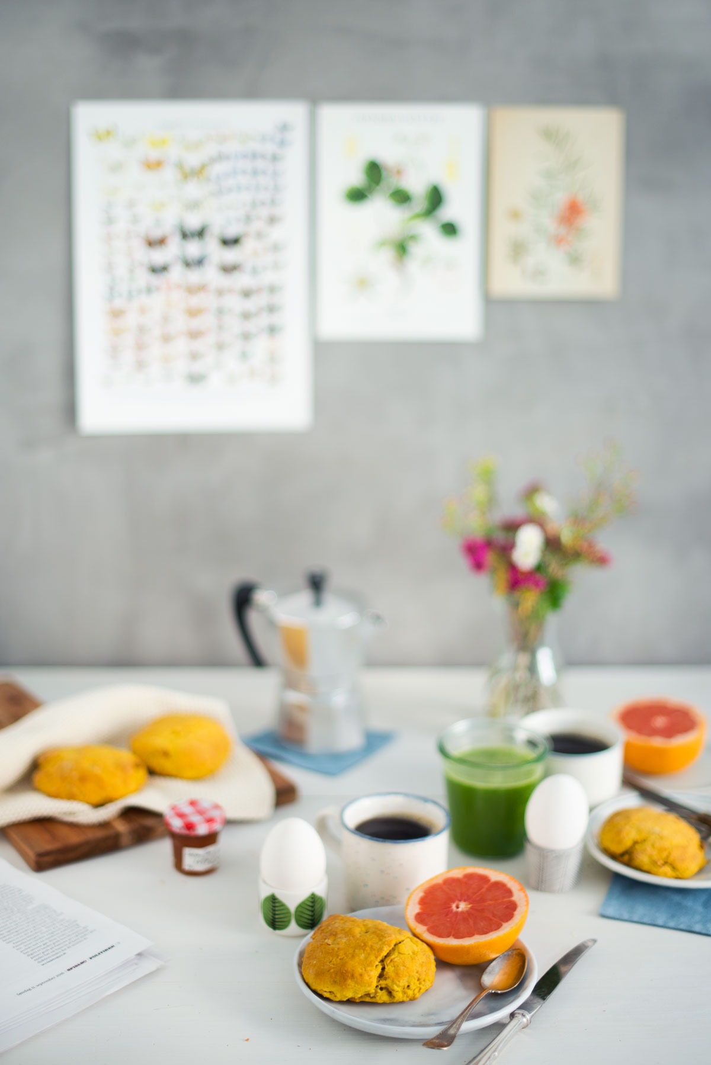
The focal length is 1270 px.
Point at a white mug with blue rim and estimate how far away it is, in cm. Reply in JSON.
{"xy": [386, 846], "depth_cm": 97.3}
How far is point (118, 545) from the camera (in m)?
1.60
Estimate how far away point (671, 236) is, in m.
1.55
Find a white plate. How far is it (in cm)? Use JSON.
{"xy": [429, 1002], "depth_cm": 88.0}
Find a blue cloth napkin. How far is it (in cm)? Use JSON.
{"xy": [316, 760], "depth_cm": 126.7}
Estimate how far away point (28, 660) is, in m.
1.63
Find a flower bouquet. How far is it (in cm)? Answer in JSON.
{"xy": [534, 564], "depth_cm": 128.5}
